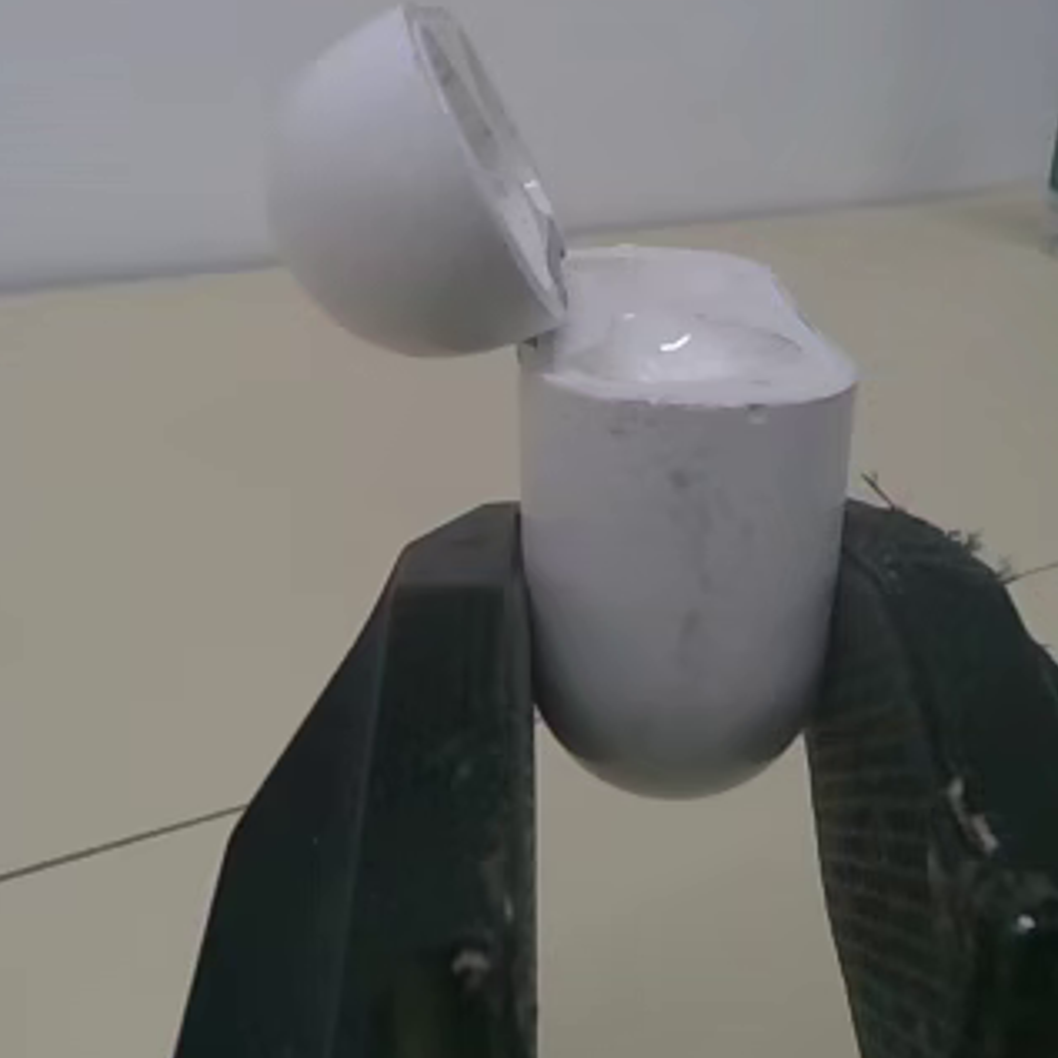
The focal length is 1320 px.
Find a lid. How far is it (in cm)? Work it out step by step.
Position in the image: (412, 218)
Endpoints: (326, 54), (478, 348)
Size in pixels = √((478 - 326)² + (348 - 54)²) = 331 px
Actual size ≈ 2.0 cm
Distance = focal length × actual size / size in pixels = 1320 × 2.0 / 331 = 8.0 cm
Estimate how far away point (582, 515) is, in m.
0.079
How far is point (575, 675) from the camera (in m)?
0.082
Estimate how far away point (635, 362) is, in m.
0.077
